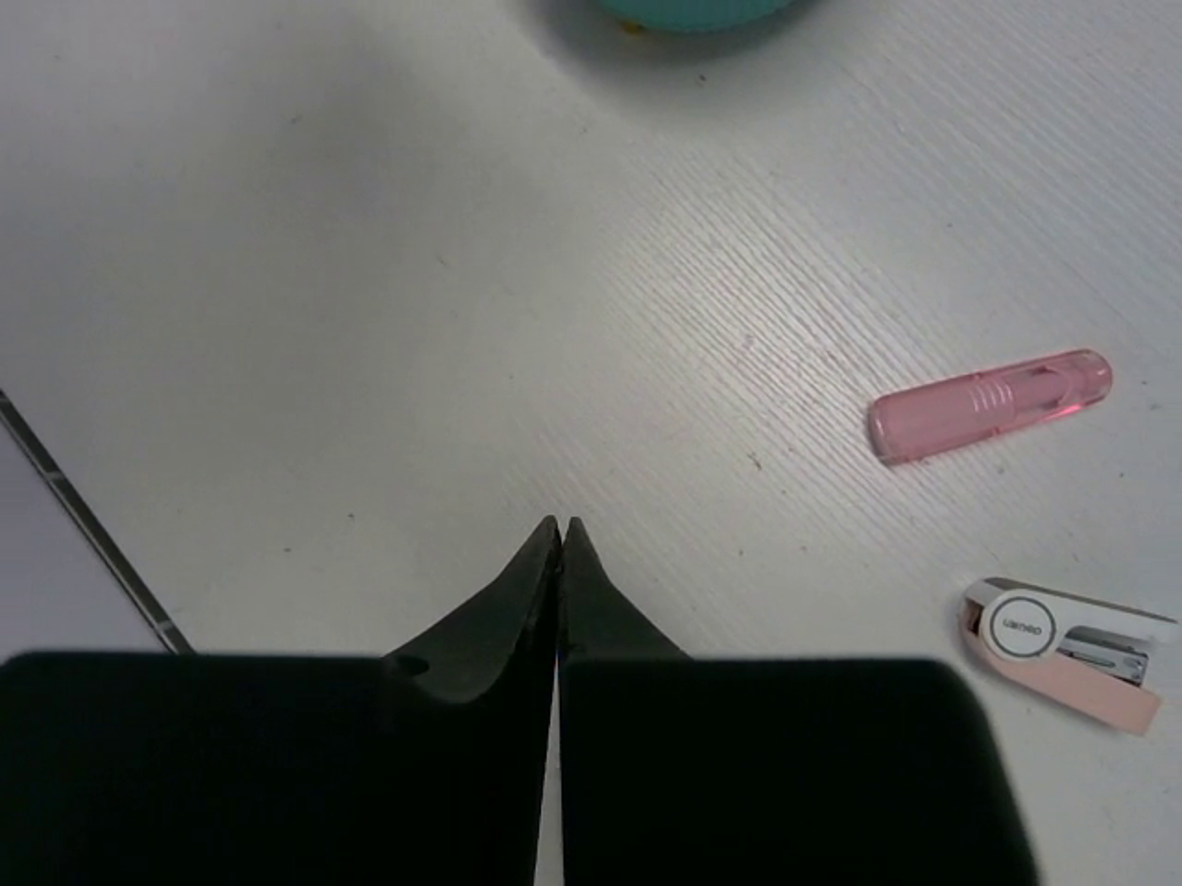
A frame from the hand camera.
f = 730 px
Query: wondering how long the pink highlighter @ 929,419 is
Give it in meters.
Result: 0.087
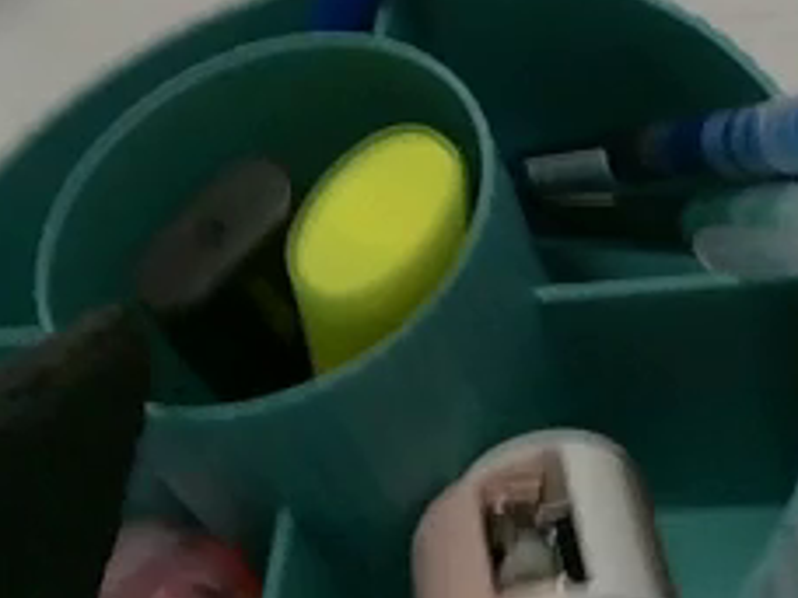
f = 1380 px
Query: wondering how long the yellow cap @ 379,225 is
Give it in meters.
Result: 0.025
